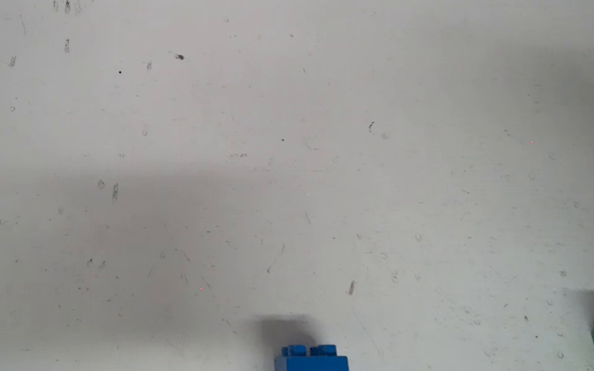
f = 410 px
> Quick one: the point at (80, 269) nearer the lens than the point at (428, 15)? Return JSON.
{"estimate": true}
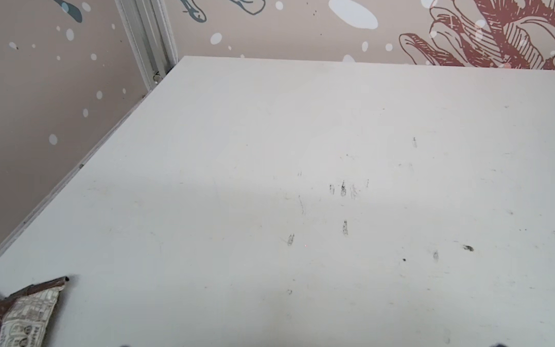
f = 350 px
> Quick one: the point at (335, 127) nearer the lens than the point at (125, 329)? Return JSON.
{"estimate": false}
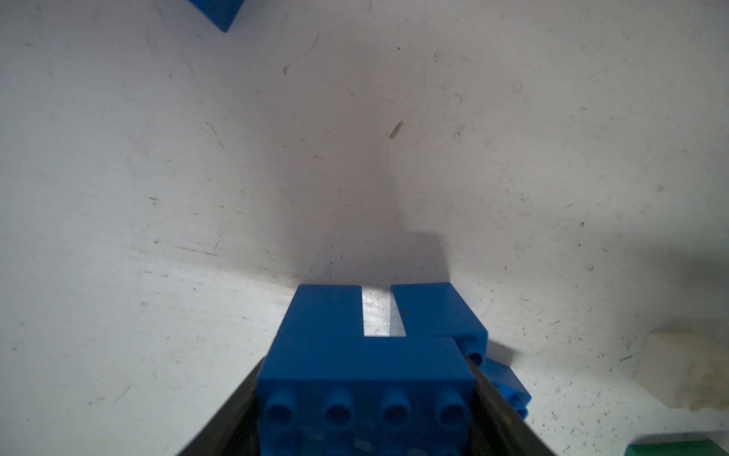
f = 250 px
> Quick one: the point at (431, 344) nearer the lens than the point at (391, 183)? Return JSON.
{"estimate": true}
